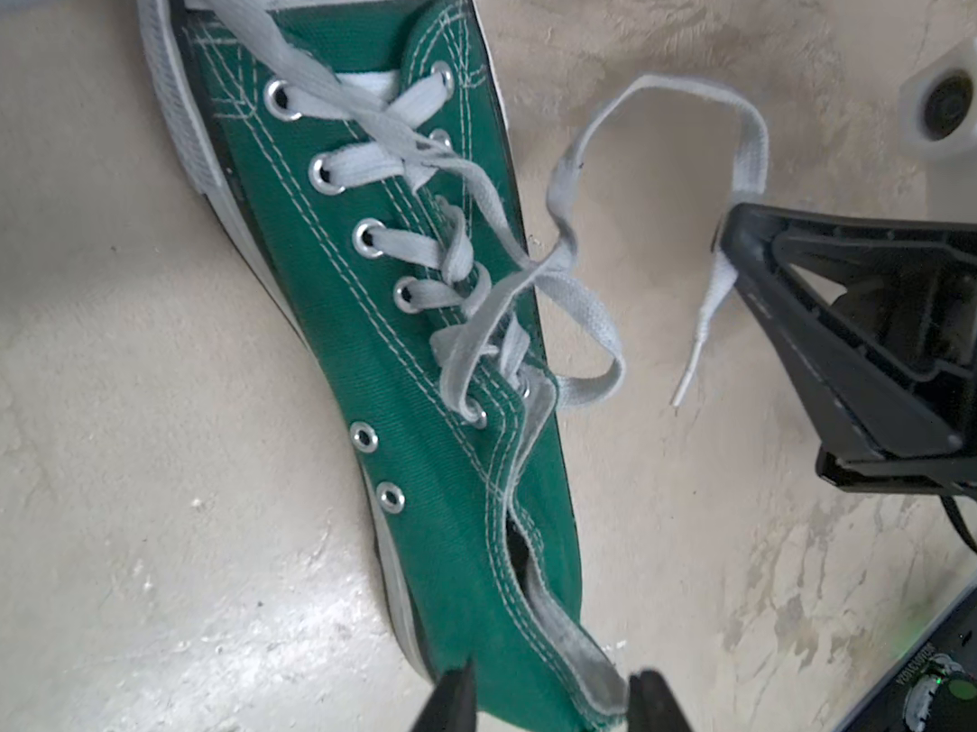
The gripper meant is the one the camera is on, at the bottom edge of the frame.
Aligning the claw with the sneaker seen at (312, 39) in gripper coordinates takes 5.6cm to the left and 8.7cm up.
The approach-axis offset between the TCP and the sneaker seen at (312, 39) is 10.3cm.
